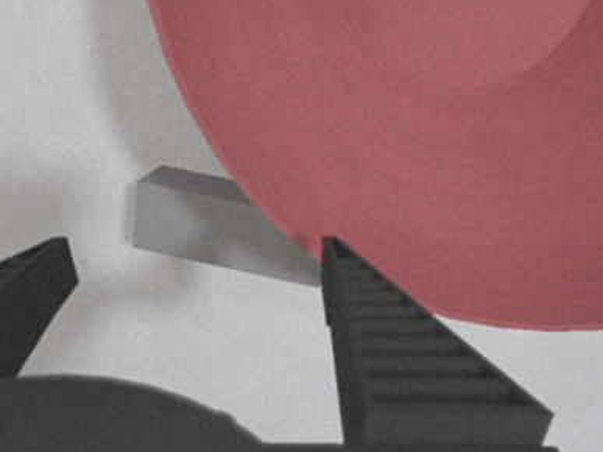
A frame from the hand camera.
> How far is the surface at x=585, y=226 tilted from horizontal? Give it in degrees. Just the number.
60
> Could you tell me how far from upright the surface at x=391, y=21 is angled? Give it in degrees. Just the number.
90
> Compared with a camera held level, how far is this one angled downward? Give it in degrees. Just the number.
68
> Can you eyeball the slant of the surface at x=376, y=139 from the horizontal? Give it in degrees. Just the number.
51
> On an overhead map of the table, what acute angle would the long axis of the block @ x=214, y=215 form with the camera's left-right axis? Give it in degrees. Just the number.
12
